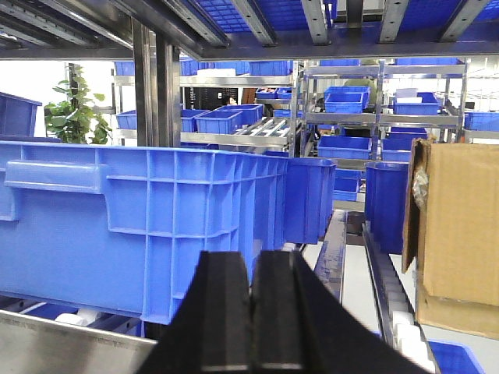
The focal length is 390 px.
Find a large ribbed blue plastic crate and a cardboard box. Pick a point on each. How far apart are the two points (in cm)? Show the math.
Large ribbed blue plastic crate: at (18, 111), depth ≈ 126.4 cm
Cardboard box: at (451, 231), depth ≈ 39.3 cm
Difference in the image plane ≈ 100.2 cm
Depth difference = 126.4 - 39.3 = 87.1 cm
Distance = sqrt(difference in the image plane^2 + depth difference^2) = sqrt(100.2^2 + 87.1^2) = 132.8 cm
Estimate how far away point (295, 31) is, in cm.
108.9
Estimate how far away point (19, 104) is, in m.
1.263
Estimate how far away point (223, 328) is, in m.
0.080
